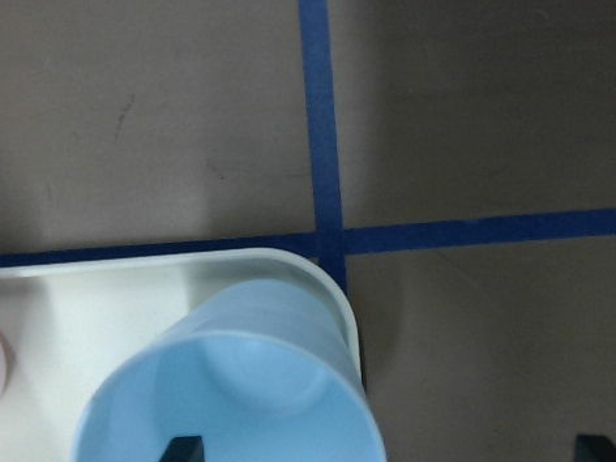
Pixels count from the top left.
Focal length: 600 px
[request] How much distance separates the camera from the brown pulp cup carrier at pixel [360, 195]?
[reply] Not in frame.
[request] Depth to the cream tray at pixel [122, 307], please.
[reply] ~8.6 inches.
